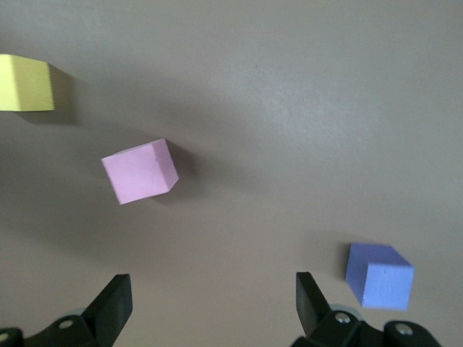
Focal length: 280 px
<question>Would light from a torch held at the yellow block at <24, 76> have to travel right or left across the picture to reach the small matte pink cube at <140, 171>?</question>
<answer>right</answer>
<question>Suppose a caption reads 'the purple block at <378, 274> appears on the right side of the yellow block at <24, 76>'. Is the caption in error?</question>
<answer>no</answer>
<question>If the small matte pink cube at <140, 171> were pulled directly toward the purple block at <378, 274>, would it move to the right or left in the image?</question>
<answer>right</answer>
